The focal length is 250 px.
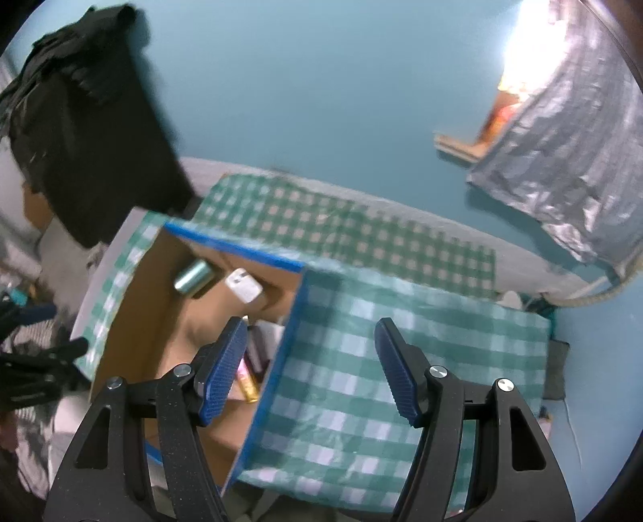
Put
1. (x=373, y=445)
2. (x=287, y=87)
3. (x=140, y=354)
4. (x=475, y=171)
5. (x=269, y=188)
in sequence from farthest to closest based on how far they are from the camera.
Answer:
1. (x=269, y=188)
2. (x=287, y=87)
3. (x=475, y=171)
4. (x=140, y=354)
5. (x=373, y=445)

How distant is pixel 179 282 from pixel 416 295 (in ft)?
1.264

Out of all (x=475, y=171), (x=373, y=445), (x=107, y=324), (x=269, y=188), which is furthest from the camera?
(x=269, y=188)

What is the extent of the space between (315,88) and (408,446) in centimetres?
79.0

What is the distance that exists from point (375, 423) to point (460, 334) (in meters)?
0.202

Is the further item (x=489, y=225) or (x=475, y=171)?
(x=489, y=225)

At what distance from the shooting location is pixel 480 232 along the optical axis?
0.752 meters

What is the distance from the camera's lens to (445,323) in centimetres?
36.1

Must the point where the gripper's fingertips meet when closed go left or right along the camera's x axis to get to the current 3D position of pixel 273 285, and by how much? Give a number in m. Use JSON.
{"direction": "left", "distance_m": 0.060}

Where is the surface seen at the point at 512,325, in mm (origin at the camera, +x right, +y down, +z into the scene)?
(383, 125, 345)

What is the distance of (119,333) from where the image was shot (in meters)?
0.263

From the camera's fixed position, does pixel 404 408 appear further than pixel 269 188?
No

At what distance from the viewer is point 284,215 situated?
88.0cm

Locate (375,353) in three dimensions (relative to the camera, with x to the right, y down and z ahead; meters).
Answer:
(0.096, 0.141, 0.346)

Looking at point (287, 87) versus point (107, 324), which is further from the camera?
point (287, 87)

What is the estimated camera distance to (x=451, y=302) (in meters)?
0.376

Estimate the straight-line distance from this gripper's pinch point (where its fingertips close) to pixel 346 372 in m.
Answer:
0.248

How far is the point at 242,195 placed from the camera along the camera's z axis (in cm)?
91.3

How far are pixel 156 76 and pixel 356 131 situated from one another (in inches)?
29.11

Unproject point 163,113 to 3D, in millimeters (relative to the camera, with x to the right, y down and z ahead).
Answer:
(-594, -587, 735)

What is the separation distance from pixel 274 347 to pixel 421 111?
61.1 cm

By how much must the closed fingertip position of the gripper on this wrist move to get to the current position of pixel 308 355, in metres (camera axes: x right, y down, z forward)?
(-0.006, 0.105, 0.218)

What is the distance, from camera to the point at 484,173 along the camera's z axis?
497 millimetres

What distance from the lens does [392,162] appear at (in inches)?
26.67

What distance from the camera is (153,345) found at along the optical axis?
0.343 m

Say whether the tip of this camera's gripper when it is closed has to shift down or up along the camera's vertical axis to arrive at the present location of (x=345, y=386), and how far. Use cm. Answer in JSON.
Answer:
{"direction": "down", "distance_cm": 14.7}

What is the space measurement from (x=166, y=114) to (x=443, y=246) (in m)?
1.177
